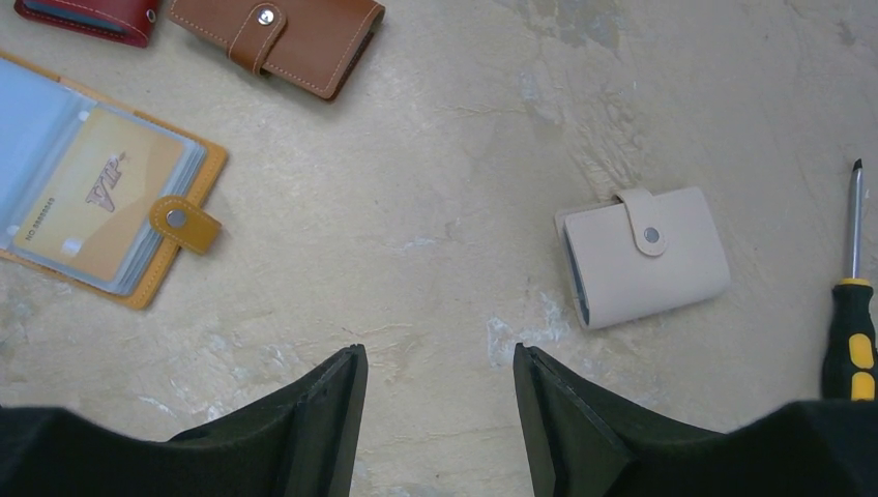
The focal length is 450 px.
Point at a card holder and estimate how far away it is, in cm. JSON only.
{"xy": [191, 233], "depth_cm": 23.8}
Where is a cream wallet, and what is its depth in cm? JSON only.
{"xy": [647, 264], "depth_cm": 28.2}
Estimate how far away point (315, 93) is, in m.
0.27
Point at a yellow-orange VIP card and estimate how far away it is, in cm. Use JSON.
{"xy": [83, 222], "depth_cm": 24.0}
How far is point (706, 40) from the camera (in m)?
0.34
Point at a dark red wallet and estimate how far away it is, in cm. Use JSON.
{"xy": [111, 20], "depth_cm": 24.9}
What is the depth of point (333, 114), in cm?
28.4
